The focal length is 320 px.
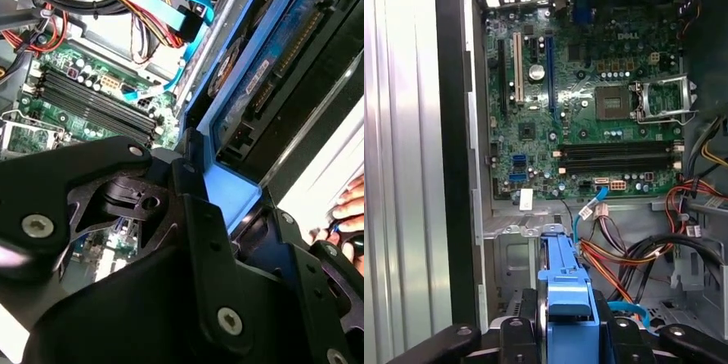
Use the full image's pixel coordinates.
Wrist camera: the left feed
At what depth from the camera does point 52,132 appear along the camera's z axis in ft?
1.266

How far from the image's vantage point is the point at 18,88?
1.238ft

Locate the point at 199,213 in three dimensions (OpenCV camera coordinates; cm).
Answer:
(0.5, 0.9, 9.1)

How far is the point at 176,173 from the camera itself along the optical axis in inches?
4.42

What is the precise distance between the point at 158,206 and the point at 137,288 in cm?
4.5

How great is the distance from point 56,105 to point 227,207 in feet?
0.977

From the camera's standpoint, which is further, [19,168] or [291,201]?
[291,201]

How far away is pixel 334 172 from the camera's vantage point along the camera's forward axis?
0.436m

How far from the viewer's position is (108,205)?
10.5 cm

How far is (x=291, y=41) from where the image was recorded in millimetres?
120

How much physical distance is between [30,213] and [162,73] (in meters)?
0.323

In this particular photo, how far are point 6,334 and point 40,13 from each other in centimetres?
31.0

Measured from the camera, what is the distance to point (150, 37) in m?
0.327

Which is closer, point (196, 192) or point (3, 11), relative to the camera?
point (196, 192)

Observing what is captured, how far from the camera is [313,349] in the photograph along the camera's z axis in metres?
0.068

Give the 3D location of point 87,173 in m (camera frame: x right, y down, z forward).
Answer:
(-0.026, -0.002, 0.090)

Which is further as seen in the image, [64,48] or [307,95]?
[64,48]

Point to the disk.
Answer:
(274,67)
